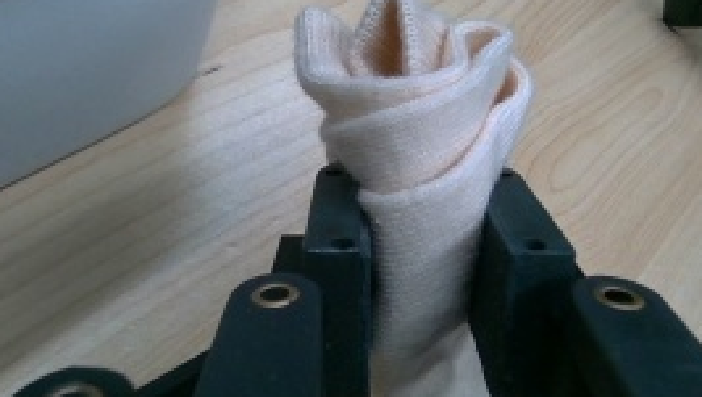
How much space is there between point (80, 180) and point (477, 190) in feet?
0.408

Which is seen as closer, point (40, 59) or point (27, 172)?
point (40, 59)

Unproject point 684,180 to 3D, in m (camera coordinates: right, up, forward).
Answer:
(0.151, 0.008, 0.254)

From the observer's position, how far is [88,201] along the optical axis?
161 millimetres

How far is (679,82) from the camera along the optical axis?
28.7 cm

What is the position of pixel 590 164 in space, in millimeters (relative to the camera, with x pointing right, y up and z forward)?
(101, 14, 237)

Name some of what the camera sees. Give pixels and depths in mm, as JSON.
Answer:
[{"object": "rolled peach sock", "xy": [419, 109], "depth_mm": 76}]

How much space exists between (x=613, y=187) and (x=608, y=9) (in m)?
0.116

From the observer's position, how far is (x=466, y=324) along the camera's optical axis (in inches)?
3.76

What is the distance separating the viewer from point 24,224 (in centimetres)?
15.3

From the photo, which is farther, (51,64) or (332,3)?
(332,3)

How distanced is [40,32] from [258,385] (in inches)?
3.50

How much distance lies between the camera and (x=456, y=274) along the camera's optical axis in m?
0.089

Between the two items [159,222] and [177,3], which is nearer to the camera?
[177,3]

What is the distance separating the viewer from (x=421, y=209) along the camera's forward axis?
82 mm

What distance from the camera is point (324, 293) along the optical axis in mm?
76

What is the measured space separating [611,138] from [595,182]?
3.0cm

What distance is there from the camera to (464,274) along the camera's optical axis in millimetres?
90
